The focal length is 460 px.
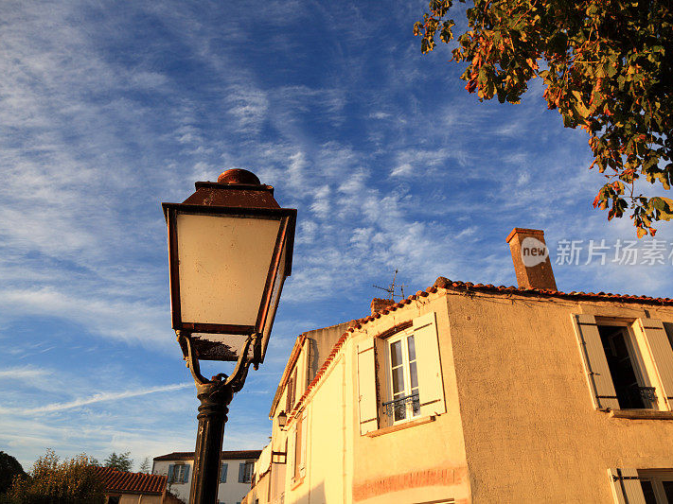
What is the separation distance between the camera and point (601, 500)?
25.3 feet

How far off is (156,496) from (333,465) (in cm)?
2791

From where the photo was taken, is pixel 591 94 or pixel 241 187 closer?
pixel 241 187

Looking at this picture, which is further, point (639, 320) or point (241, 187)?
point (639, 320)

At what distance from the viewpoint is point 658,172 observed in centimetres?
526

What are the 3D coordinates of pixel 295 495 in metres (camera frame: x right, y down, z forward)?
(-1.24, 7.45, 14.02)

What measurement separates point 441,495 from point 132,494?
31.4 m

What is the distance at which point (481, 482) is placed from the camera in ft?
25.0

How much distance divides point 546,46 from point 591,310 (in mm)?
6553

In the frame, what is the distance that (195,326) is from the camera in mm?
2042

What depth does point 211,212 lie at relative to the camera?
6.95 ft

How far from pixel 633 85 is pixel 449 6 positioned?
310 cm

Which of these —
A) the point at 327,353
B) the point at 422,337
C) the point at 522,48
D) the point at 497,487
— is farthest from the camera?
the point at 327,353

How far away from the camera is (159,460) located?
4279cm

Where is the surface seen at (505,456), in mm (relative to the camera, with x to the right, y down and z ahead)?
(2963, 3581, 7926)

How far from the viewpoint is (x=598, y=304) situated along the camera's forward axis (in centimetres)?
983

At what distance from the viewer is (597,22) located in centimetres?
515

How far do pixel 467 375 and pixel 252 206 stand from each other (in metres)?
7.54

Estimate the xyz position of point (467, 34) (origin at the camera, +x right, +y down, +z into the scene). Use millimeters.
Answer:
(1830, -3049, 6368)

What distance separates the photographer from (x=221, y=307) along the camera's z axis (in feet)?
6.84

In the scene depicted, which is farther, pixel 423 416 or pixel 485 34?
pixel 423 416

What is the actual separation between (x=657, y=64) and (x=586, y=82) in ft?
2.37

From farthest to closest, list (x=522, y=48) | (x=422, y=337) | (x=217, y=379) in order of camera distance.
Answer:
(x=422, y=337) > (x=522, y=48) > (x=217, y=379)
